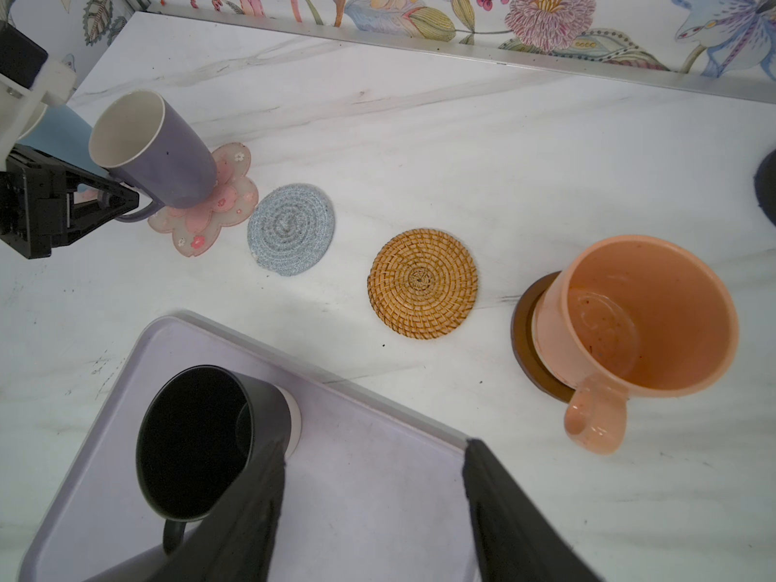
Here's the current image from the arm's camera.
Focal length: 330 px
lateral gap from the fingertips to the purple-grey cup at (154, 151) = left: 21.0 cm
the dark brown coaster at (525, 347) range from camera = 28.2 cm
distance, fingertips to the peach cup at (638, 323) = 26.3 cm
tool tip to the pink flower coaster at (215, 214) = 39.1 cm
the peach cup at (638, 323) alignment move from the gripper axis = right: 20.7 cm, then down: 5.5 cm
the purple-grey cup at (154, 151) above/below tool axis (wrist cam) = up: 5.1 cm
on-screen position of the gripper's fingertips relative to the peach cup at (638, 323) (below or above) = below
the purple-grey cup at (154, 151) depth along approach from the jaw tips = 26.3 cm
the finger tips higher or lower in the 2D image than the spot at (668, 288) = lower
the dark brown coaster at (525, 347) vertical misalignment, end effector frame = down: 8.7 cm
